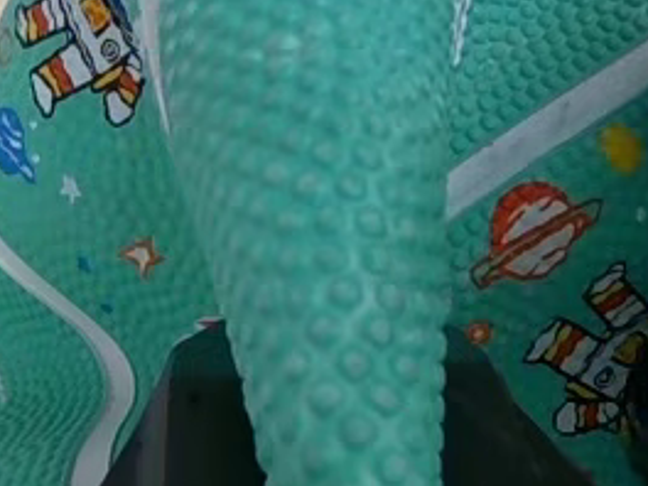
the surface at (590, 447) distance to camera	12.2 cm
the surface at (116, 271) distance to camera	11.5 cm
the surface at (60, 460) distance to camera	11.0 cm
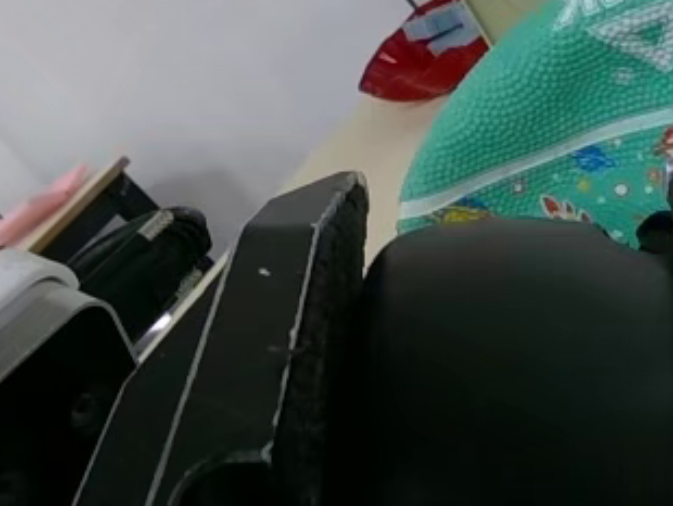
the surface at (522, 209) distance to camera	25.7 cm
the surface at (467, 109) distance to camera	26.3 cm
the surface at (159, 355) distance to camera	6.7 cm
